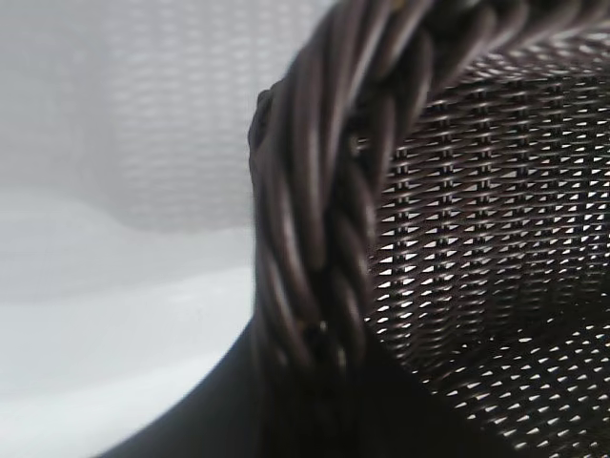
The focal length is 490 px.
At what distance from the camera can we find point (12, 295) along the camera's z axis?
9.08 inches

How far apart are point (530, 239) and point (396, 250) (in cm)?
6.9

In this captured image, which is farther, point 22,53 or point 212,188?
point 212,188

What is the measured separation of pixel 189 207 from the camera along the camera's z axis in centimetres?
25.6

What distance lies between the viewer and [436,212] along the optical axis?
20.9 centimetres

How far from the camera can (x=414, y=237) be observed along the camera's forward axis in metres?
0.210

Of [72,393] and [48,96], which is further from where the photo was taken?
[72,393]

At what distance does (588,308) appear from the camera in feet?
0.812

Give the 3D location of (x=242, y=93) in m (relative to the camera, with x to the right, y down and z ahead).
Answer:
(-0.035, -0.064, 0.254)

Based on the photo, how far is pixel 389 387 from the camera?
7.9 centimetres

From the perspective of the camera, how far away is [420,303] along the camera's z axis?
0.222 meters

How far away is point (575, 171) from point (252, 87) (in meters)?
0.160

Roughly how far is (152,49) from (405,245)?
14.7cm

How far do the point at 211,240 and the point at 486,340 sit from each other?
5.87 inches

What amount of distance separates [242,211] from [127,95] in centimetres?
8.2

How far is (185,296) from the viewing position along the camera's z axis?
0.876 ft

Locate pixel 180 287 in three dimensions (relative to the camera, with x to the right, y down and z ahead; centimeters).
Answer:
(-7.0, 3.8, 26.5)

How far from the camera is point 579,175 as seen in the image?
228 millimetres

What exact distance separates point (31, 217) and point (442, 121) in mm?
187

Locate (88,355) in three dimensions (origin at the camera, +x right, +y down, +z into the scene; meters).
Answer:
(-0.113, 0.070, 0.252)

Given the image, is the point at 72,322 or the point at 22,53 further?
the point at 72,322
